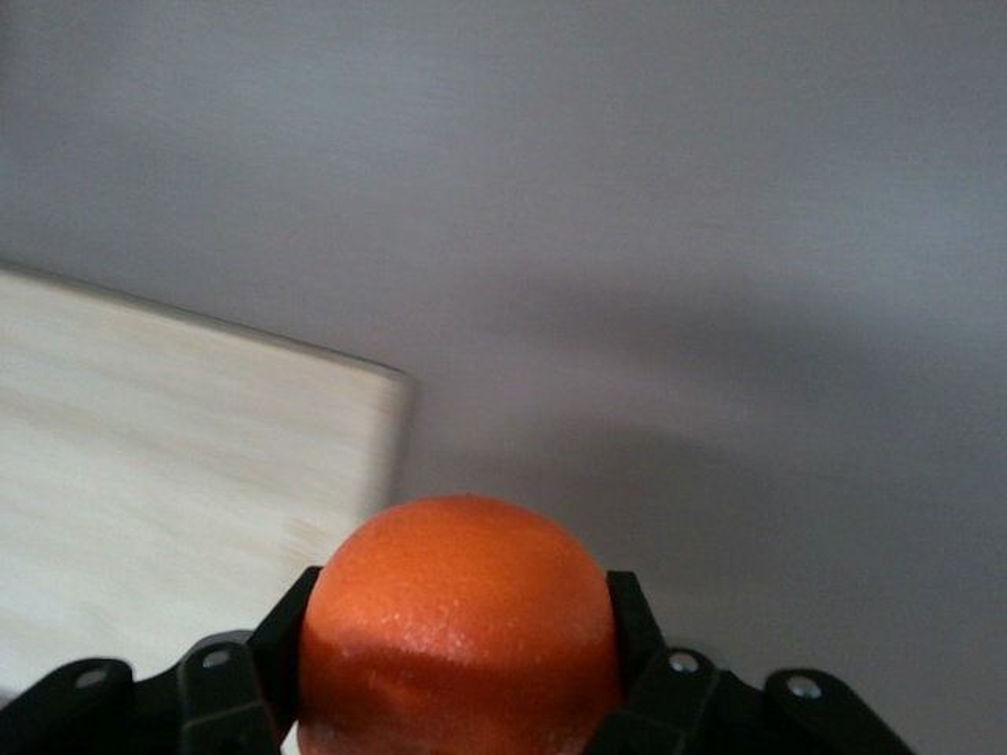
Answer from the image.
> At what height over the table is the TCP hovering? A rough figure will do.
134 millimetres
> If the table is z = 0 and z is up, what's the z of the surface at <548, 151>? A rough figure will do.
0 millimetres
